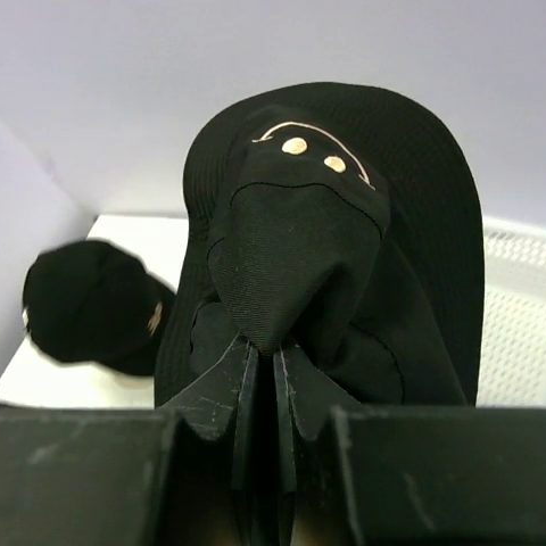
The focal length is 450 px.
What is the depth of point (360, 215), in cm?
15.2
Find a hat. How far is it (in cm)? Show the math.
Location: (93, 306)
Edge pixels: (86, 359), (108, 242)
Span in the image = √((108 − 86)² + (359 − 242)²) = 119 px
True span ≈ 16.1 cm
Depth = focal length × true span ÷ span in the image = 450 × 16.1 ÷ 119 = 60.9 cm
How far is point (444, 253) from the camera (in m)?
0.176
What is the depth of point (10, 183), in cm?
86.8
